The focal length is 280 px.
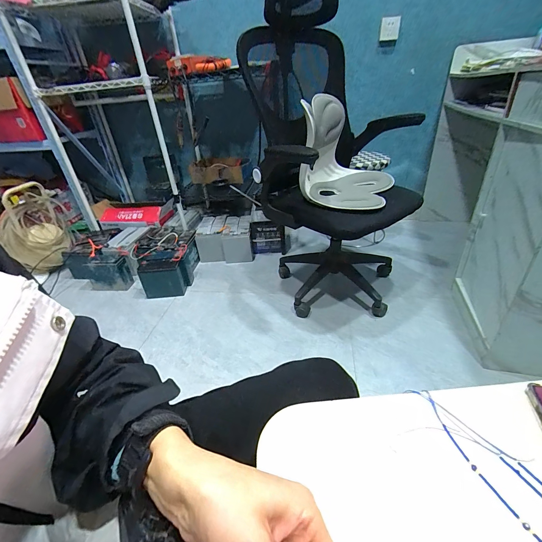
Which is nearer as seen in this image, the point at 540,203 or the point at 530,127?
the point at 540,203

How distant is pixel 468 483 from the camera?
0.24 metres

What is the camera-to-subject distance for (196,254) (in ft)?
5.25

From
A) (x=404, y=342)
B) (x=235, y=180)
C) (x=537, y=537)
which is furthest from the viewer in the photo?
(x=235, y=180)

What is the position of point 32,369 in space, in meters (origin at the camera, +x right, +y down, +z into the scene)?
(-0.156, 0.064, 0.185)

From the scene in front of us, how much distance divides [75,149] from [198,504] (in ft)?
6.99

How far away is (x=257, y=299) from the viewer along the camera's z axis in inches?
50.56

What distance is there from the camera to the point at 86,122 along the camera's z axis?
169.6 centimetres

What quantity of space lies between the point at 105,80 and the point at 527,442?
1.74 metres

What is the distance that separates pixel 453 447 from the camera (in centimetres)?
26.3

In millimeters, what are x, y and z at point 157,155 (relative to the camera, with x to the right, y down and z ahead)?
(-688, -699, 1707)

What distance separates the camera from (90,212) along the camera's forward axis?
1.67m

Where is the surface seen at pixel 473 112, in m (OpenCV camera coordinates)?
(0.844, -0.662, 1.180)

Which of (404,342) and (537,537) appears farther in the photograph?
(404,342)

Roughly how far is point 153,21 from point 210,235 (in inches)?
41.75

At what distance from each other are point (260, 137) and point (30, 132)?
3.840 ft

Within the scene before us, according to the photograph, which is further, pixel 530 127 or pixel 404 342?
pixel 404 342

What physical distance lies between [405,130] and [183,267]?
4.536ft

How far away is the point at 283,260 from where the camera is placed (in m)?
1.42

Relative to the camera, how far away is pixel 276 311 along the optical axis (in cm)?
119.8

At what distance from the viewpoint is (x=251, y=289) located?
4.487 feet

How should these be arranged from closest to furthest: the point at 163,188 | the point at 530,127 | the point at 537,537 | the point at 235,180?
the point at 537,537 < the point at 530,127 < the point at 235,180 < the point at 163,188

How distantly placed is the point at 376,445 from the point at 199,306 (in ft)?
3.69
